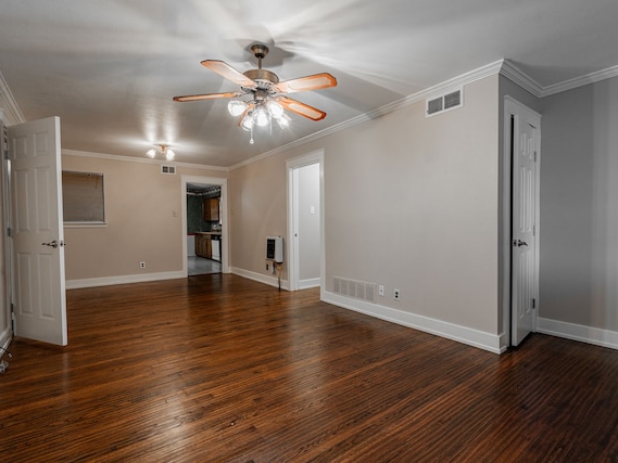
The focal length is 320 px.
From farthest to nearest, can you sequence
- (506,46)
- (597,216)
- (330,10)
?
(597,216), (506,46), (330,10)

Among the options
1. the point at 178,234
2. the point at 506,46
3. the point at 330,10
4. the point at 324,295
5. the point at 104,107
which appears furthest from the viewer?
the point at 178,234

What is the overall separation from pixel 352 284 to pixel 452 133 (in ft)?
7.30

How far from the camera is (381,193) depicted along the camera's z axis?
12.7 ft

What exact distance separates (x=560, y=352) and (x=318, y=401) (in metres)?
2.31

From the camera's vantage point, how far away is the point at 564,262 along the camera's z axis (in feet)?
10.5

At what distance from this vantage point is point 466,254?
3.05 metres

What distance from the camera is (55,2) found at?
1.99 meters

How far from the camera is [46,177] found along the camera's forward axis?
10.4 feet

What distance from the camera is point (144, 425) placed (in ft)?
6.22

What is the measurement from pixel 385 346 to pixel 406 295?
2.61ft

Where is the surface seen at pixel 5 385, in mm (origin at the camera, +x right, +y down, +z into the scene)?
(-2210, 1127, 2402)

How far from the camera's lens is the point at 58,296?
3140 mm

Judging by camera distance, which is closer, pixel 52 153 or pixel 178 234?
pixel 52 153

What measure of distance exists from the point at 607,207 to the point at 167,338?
14.6 ft

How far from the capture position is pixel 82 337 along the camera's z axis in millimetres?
3385

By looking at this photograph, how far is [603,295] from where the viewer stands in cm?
294

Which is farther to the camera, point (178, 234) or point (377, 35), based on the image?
point (178, 234)

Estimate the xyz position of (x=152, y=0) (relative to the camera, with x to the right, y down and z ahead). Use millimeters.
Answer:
(-940, -1396, 1960)

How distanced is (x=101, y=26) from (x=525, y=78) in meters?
3.54

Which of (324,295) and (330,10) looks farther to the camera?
(324,295)

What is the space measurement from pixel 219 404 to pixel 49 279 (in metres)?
2.30

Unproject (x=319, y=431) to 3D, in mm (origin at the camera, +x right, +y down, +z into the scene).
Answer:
(64, 1136, 1820)
